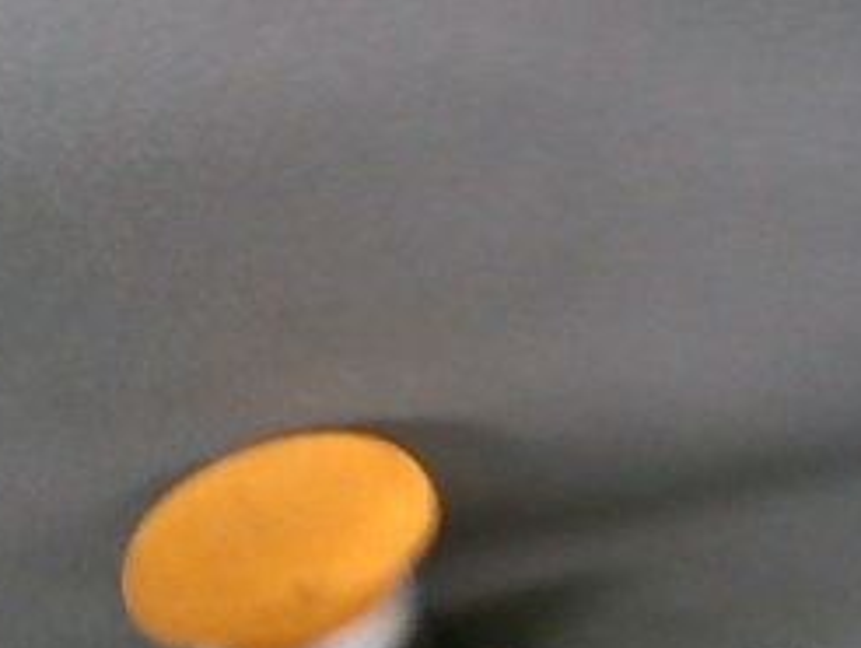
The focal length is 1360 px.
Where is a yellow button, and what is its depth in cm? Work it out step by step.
Location: (299, 534)
Edges: (141, 626), (418, 462)
Apparent size = √((418 - 141)² + (626 - 462)²) = 322 px
Real size ≈ 4.0 cm
Depth = focal length × real size / apparent size = 1360 × 4.0 / 322 = 16.9 cm
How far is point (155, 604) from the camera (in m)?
0.16
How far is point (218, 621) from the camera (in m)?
0.16
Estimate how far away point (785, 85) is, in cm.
16.5
